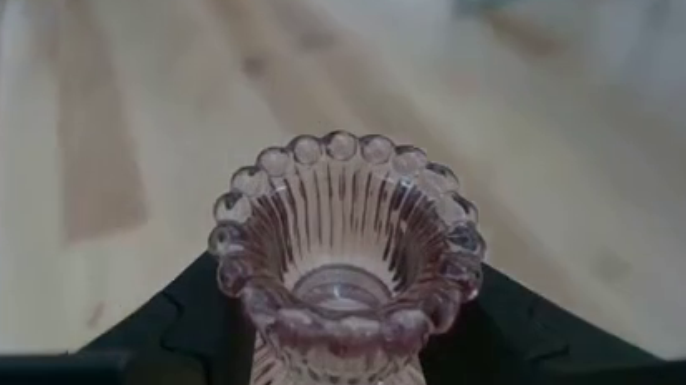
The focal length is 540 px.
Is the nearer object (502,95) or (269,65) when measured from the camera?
(502,95)

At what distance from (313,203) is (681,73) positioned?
0.336 metres

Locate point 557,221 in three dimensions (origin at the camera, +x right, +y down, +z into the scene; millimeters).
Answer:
(101, 13, 272)

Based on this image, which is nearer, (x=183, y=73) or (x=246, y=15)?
(x=183, y=73)

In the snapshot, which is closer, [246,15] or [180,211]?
[180,211]

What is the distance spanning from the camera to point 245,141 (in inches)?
12.62

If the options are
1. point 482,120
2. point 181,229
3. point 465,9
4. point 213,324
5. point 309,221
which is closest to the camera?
point 213,324

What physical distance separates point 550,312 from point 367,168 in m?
0.034

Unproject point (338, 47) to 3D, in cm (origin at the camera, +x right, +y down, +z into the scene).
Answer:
(-0.4, -10.4, 38.6)

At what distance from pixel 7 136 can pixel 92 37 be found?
12.7 centimetres

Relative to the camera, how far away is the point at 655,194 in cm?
28.2

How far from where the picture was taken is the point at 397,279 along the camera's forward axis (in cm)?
9.7

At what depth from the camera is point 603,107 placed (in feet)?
1.077

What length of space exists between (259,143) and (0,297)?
0.516 ft

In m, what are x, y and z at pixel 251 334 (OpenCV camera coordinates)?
(-0.015, 0.023, 0.087)

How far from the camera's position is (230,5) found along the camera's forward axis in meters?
0.442

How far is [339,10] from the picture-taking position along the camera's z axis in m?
0.423

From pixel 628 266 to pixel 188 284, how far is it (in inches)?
9.05

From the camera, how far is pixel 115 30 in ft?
1.390

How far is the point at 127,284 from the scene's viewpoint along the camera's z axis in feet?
0.826

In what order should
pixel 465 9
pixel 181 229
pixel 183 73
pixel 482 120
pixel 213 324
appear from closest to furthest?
pixel 213 324, pixel 181 229, pixel 482 120, pixel 183 73, pixel 465 9

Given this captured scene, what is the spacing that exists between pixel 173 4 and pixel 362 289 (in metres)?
0.423

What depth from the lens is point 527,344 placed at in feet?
0.214
